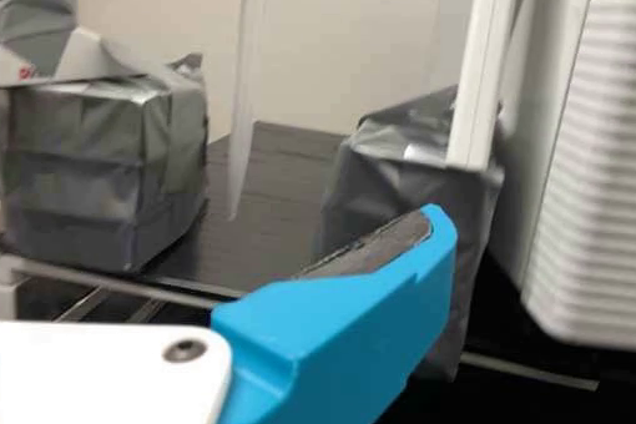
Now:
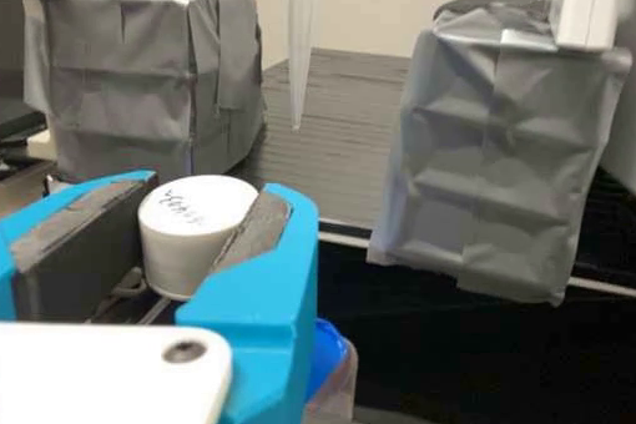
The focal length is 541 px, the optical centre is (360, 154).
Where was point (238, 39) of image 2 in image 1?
[187, 129]
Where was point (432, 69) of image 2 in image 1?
[349, 175]
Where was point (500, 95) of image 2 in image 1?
[403, 199]
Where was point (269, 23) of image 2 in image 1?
[219, 95]
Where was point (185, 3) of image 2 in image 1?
[141, 102]
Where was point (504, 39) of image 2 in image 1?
[407, 154]
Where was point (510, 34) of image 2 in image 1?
[413, 148]
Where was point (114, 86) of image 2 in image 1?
[67, 170]
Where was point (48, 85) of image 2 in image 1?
[3, 166]
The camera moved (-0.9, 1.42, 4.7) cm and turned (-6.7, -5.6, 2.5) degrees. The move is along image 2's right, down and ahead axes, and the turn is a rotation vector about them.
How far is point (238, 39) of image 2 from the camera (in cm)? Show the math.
Same point in image 1: (187, 129)
Lens distortion: small
Corrected for the turn = (187, 129) rotated by (6.7, 5.6, -2.5) degrees = (240, 73)
Parallax in y = 73 - 39 = 34 px
Pixels from centre = 73 - 154 = -81 px
Depth = (focal length * move down - pixels from centre * move ahead) / parallax = (541 * 1.42 - (-81) * 4.7) / 34 = (768.22 - (-380.7)) / 34 = 1148.92 / 34 = 33.8 cm
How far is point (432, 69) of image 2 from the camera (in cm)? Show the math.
Same point in image 1: (349, 175)
Lens distortion: small
Corrected for the turn = (349, 175) rotated by (6.7, 5.6, -2.5) degrees = (402, 111)
Parallax in y = 111 - 69 = 42 px
Pixels from centre = 111 - 154 = -43 px
Depth = (focal length * move down - pixels from centre * move ahead) / parallax = (541 * 1.42 - (-43) * 4.7) / 42 = (768.22 - (-202.1)) / 42 = 970.32 / 42 = 23.1 cm
